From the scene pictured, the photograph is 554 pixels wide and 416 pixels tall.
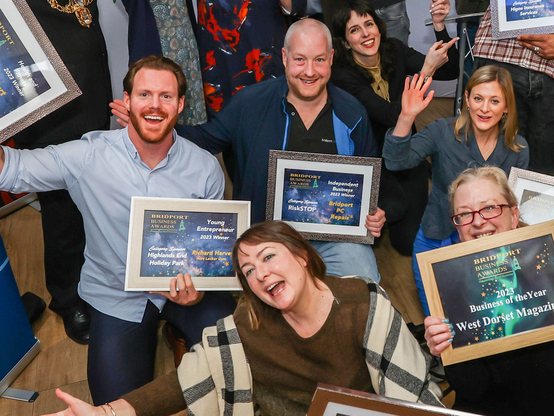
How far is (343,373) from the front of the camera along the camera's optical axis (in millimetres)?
2076

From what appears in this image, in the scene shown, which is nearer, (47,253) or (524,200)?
(524,200)

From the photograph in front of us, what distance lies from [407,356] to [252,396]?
1.63 ft

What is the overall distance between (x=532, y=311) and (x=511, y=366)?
298mm

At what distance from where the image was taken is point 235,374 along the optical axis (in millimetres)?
2112

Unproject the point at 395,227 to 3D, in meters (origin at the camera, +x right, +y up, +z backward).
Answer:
(0.66, -0.10, -3.72)

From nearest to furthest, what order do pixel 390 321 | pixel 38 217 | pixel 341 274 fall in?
pixel 390 321, pixel 341 274, pixel 38 217

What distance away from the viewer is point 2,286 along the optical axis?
2974mm

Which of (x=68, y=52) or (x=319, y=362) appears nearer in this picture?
(x=319, y=362)

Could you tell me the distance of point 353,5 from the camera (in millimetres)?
3313

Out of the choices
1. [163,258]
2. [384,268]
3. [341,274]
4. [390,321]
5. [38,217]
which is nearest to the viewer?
[390,321]

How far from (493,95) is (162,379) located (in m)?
1.73

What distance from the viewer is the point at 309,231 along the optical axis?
2.74 meters

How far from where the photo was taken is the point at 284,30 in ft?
11.8

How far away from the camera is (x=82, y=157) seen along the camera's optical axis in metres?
2.67

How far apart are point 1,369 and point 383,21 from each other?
2.46m

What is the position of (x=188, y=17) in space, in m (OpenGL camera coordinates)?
(-0.44, 0.97, -3.44)

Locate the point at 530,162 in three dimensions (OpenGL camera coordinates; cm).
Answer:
(129, 23, -333)

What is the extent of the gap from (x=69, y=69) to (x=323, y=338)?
1.86 meters

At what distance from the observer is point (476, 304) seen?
1.98 m

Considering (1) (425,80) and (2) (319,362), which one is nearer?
(2) (319,362)

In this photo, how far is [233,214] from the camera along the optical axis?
2.59m

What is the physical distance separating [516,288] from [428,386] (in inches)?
16.1
